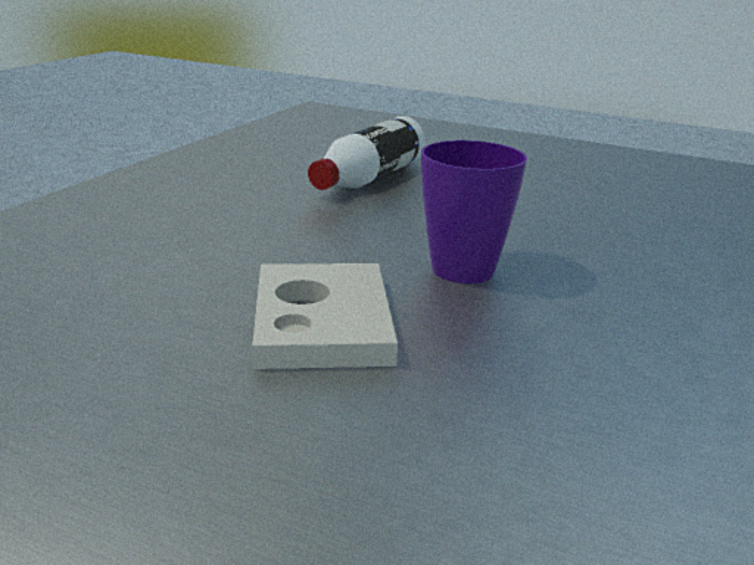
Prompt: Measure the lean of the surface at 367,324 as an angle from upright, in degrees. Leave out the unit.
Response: 90

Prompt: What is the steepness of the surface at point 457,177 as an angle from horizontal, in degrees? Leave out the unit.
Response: 86

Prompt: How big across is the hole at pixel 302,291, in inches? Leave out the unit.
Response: 1.5

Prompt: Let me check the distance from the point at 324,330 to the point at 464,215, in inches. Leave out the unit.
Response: 5.9

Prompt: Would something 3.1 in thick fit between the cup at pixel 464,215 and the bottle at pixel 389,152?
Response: Yes

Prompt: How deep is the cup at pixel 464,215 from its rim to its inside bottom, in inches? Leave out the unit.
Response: 3.7

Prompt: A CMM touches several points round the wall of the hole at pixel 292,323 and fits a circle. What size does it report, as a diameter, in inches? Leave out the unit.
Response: 1.0

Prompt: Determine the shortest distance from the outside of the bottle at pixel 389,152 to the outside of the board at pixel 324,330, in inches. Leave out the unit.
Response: 7.1

